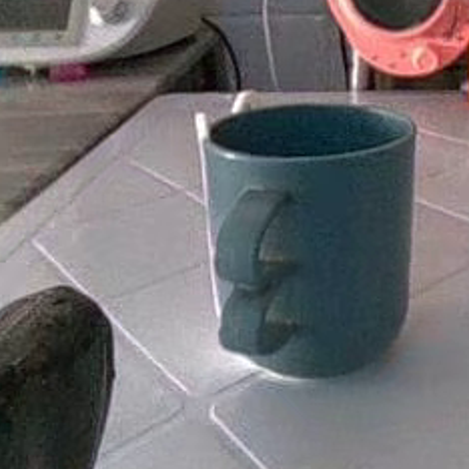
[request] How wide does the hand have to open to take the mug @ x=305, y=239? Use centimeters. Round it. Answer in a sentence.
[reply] A grasp on the mug @ x=305, y=239 requires a jaw opening of about 7 centimeters.
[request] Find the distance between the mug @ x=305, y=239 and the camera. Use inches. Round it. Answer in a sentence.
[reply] The range from the camera to the mug @ x=305, y=239 is 10 inches.
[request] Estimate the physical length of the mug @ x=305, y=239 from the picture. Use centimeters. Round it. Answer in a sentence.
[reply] The longest side of the mug @ x=305, y=239 is approximately 11 centimeters.
